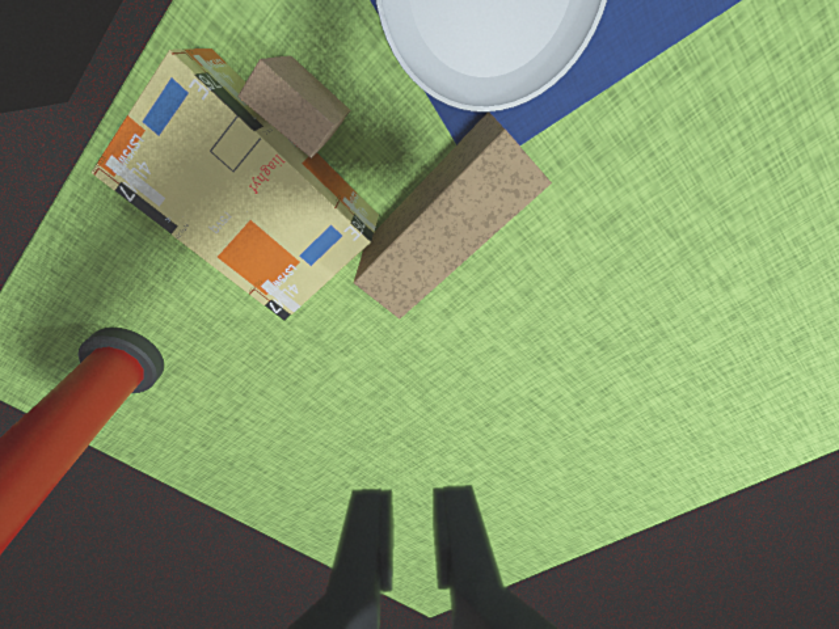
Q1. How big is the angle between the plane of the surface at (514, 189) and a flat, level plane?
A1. 0°.

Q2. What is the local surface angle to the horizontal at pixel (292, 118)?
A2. 0°.

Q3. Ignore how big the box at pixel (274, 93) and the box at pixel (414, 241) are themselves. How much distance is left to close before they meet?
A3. 3.4 in.

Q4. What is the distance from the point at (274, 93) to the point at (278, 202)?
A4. 3.3 in.

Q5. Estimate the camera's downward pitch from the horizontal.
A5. 57°.

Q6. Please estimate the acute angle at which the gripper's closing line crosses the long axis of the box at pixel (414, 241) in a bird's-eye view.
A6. 46°.

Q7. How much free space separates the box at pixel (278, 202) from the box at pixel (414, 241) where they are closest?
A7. 0.3 in.

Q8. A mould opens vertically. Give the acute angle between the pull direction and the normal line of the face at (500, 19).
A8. 0°.

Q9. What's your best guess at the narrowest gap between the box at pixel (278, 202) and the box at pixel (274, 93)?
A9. 0.5 in.

